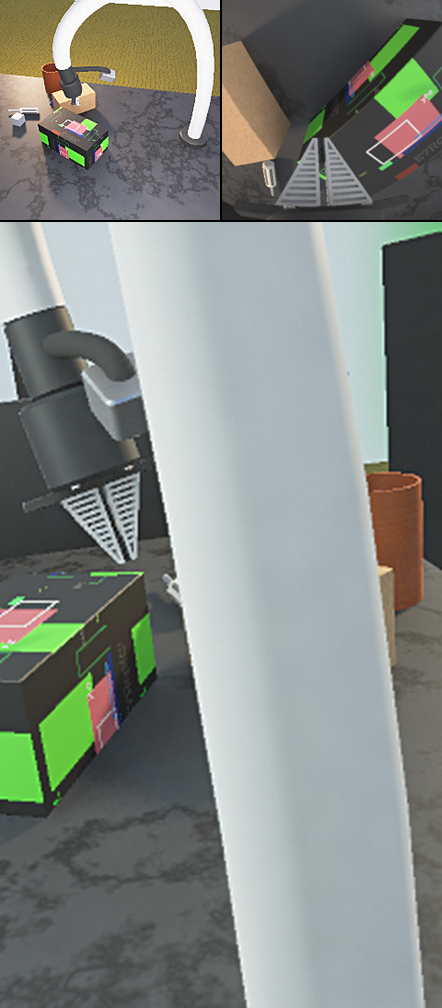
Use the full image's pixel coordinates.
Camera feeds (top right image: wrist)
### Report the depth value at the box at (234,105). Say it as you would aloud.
Sixteen centimetres

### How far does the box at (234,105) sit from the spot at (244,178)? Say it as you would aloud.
Twenty-seven centimetres

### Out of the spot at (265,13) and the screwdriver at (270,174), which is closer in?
The spot at (265,13)

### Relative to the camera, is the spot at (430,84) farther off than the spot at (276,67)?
Nope

